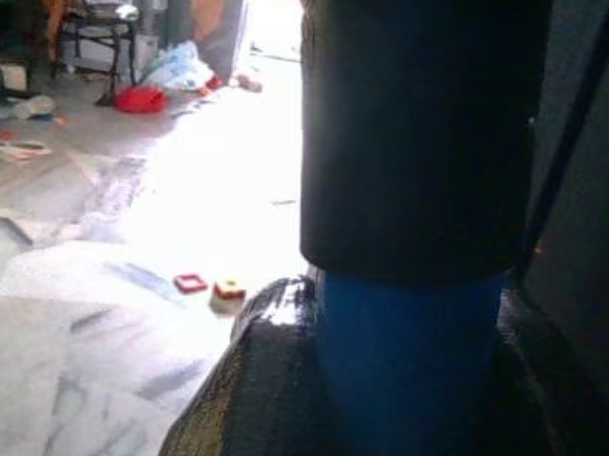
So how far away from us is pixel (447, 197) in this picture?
5.8cm.
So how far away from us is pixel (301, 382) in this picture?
6.3cm.
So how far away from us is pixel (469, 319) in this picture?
6.1cm.
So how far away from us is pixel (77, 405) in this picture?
116.5cm.
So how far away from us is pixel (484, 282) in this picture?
6.1cm.
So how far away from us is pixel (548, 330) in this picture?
7.0cm.
